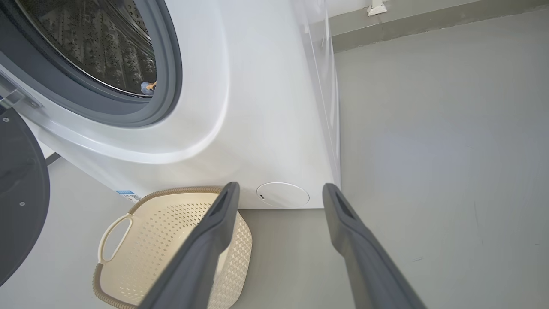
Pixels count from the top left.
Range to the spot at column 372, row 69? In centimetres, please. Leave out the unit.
73.2
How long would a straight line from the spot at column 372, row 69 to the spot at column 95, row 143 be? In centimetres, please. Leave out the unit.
82.5
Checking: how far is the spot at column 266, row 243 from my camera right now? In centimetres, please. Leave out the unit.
45.4
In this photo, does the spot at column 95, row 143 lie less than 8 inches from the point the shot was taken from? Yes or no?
No
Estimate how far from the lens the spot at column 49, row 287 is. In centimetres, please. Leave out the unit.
57.4
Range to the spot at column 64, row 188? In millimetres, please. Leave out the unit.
931
